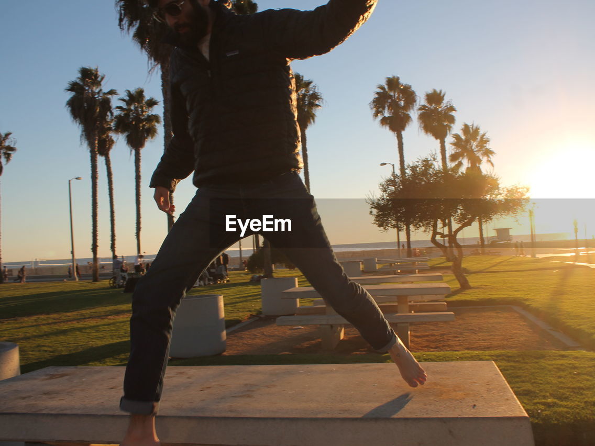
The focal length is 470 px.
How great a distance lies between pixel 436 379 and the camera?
243 centimetres

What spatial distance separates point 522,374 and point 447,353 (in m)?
1.24

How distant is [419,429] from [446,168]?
14.1 m

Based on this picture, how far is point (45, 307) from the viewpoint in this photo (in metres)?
14.9

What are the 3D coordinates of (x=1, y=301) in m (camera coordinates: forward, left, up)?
(18.15, 11.14, -2.97)

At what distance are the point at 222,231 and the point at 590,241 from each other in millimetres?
71750

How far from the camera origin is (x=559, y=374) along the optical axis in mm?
4119

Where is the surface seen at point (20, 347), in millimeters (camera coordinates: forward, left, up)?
(7652, 4402, -1976)

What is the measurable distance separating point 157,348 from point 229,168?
2.48 feet

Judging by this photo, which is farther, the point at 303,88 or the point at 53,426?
the point at 303,88

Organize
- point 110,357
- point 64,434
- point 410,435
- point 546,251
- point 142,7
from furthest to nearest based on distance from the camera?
point 546,251, point 142,7, point 110,357, point 64,434, point 410,435

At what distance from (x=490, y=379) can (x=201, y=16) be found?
218cm

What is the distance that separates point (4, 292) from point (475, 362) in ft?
88.7

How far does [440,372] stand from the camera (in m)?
2.57

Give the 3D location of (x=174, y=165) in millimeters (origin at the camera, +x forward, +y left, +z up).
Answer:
(2322, 599, 279)

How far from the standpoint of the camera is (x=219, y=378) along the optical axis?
277 cm

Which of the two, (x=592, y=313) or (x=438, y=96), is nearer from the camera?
(x=592, y=313)

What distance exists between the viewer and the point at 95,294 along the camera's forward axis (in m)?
19.6

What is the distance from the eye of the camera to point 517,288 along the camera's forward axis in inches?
496

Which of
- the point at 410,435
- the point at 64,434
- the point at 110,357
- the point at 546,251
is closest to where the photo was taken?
the point at 410,435

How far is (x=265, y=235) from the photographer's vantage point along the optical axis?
2.11 meters

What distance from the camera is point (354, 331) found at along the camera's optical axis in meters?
8.25
